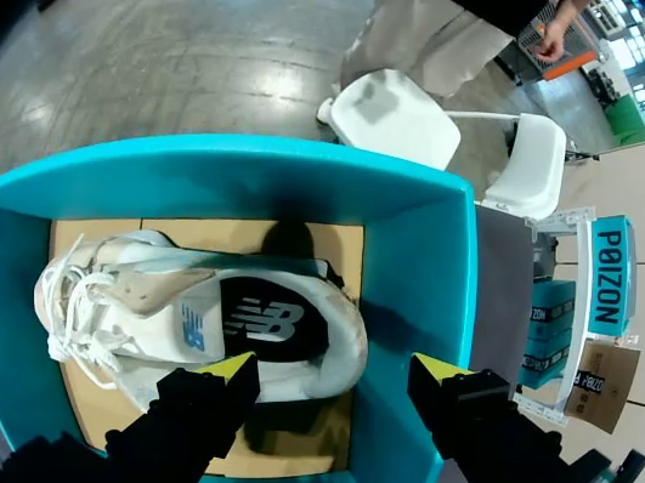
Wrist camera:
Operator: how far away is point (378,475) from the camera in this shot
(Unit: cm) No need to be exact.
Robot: 15
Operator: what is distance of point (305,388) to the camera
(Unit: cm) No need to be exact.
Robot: 12
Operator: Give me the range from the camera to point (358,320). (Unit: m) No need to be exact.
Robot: 0.11
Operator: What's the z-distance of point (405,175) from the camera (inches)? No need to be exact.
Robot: 4
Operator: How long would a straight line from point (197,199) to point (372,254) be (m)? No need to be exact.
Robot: 0.15
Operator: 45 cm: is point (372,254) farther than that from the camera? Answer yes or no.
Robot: No
